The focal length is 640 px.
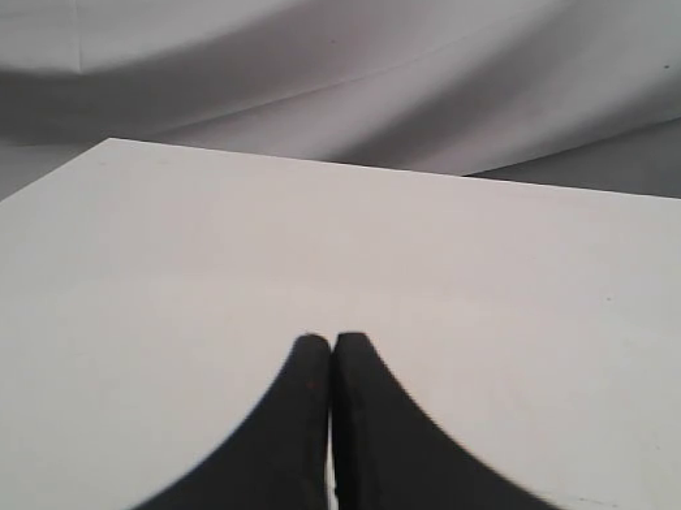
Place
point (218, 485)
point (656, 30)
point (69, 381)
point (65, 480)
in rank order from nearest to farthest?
point (218, 485)
point (65, 480)
point (69, 381)
point (656, 30)

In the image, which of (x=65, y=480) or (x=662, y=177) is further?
(x=662, y=177)

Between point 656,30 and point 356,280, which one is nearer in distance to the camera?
point 356,280

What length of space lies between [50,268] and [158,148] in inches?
10.69

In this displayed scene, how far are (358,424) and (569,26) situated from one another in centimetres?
84.8

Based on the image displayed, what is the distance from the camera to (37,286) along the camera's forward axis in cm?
49.8

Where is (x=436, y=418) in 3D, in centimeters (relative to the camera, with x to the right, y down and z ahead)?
(5.7, 9.7, 38.8)

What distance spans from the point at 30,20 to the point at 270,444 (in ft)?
3.446

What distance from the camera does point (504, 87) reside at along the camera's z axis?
2.884ft

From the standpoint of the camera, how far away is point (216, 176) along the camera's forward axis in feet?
2.253

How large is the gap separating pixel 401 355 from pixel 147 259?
23.5 centimetres

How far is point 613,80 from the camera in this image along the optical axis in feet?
2.789

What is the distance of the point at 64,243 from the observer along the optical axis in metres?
0.556

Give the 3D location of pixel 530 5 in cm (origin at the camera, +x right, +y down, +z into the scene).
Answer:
(23.9, -31.4, 80.9)

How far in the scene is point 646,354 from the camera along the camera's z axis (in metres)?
0.443

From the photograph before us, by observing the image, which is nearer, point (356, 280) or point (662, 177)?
point (356, 280)

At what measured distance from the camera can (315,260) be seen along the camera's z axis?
1.775 ft

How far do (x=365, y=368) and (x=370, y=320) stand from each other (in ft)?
1.220

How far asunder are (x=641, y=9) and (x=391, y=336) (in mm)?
598

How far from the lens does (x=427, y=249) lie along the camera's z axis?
562 millimetres

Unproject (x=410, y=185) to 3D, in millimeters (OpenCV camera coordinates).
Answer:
(74, -74, 677)

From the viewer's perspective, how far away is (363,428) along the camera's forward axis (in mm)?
83

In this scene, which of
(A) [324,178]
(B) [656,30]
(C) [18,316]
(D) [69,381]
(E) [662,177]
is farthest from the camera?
(E) [662,177]
